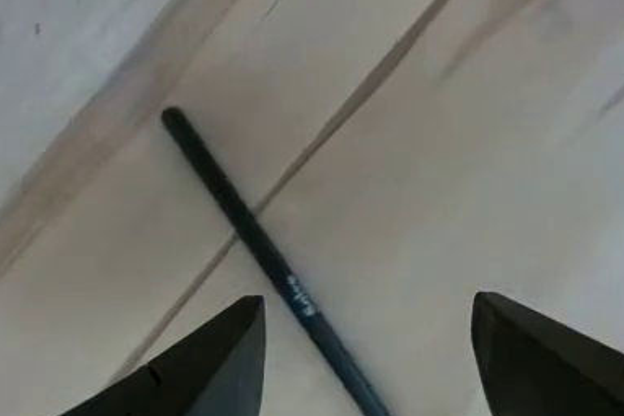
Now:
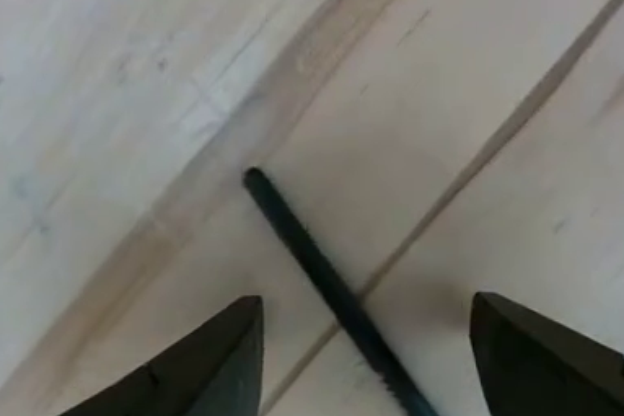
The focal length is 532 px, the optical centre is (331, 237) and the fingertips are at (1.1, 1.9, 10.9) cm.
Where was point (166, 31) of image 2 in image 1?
out of view
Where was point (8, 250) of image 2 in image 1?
out of view
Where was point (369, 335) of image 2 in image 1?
[267, 250]
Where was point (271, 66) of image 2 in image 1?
[143, 35]
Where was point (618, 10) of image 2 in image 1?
out of view
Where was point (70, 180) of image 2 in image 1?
out of view
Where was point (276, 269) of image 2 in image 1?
[184, 195]
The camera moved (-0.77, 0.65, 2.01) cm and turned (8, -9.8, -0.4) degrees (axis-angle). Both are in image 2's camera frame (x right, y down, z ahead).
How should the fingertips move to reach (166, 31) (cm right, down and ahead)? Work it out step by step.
In image 1: out of view, so can't triangulate
Estimated depth: about 10.8 cm
Right of the camera = (x - centre x) * depth / focal length = (166 - 331) * 10.8 / 532 = -3.3 cm
Down from the camera = (y - centre y) * depth / focal length = (31 - 237) * 10.8 / 532 = -4.2 cm
From the fingertips = (right, down, depth) - fingertips = (-3.3, -4.2, 10.8) - (1.1, 1.9, 10.9) = (-4.4, -6.1, -0.1) cm
Would closing now pinch that exact spot? no
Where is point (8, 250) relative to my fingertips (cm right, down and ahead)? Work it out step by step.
In image 1: out of view, so can't triangulate
Estimated depth: about 11.1 cm
Right of the camera = (x - centre x) * depth / focal length = (8 - 331) * 11.1 / 532 = -6.7 cm
Down from the camera = (y - centre y) * depth / focal length = (250 - 237) * 11.1 / 532 = 0.3 cm
From the fingertips = (right, down, depth) - fingertips = (-6.7, 0.3, 11.1) - (1.1, 1.9, 10.9) = (-7.8, -1.6, 0.2) cm
Would closing now pinch that exact spot? no
